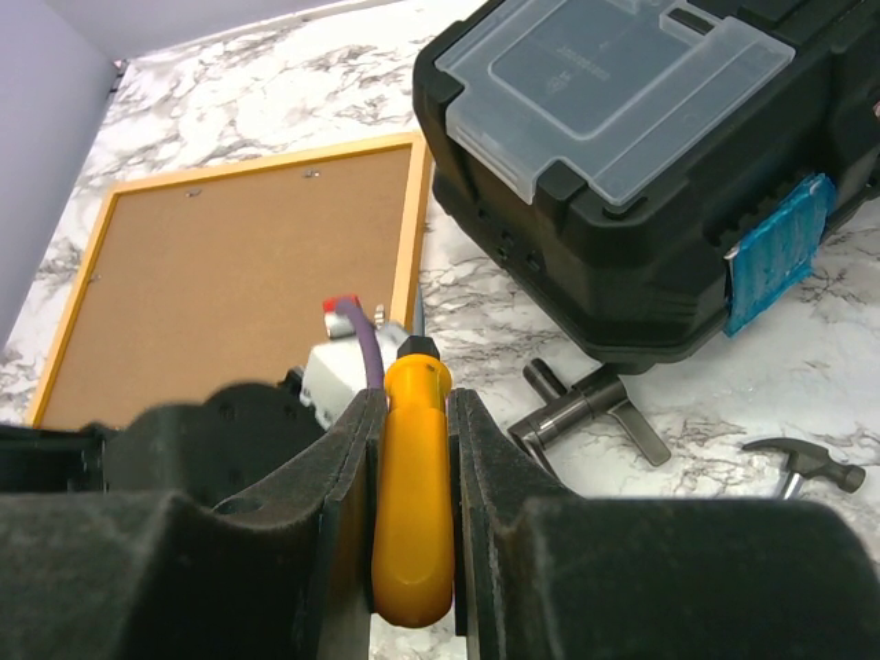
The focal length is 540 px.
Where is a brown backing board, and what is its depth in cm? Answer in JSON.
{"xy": [209, 271], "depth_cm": 57.4}
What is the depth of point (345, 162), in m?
0.569
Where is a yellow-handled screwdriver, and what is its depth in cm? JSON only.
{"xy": [414, 546], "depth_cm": 9.2}
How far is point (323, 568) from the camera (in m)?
0.071
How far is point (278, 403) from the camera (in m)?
0.222
